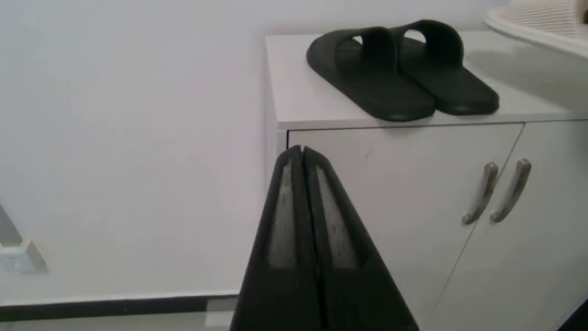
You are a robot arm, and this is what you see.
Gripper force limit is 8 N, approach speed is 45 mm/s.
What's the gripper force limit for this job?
8 N
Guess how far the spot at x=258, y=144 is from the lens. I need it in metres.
0.555
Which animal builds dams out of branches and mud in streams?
The beaver
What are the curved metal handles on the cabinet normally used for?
Pulling the doors open
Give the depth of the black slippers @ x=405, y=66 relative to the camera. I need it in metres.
0.343
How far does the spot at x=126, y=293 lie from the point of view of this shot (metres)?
0.728
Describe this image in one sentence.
A dark two-fingered gripper points toward a white cabinet with metal handles, with a pair of black slippers on top and a plain white wall to the left.
